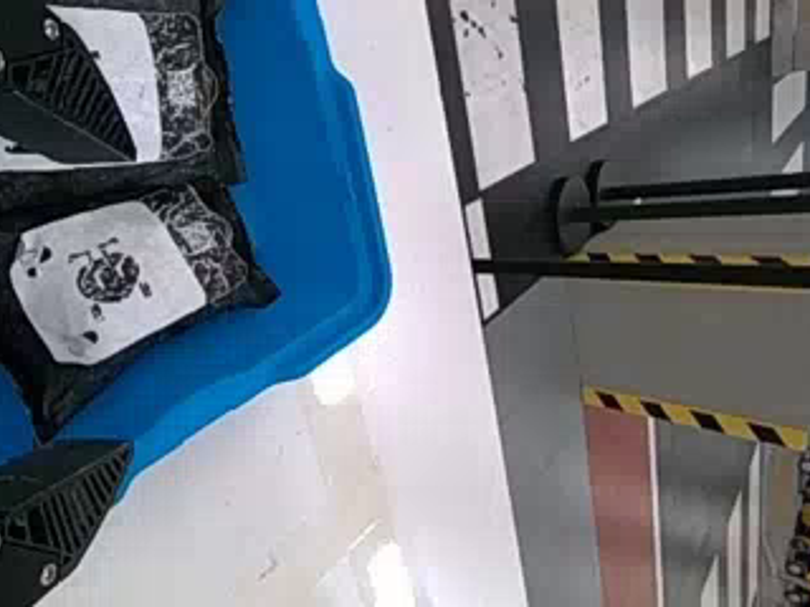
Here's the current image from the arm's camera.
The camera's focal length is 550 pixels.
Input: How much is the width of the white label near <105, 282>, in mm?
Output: 62
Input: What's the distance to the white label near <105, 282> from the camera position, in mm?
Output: 212
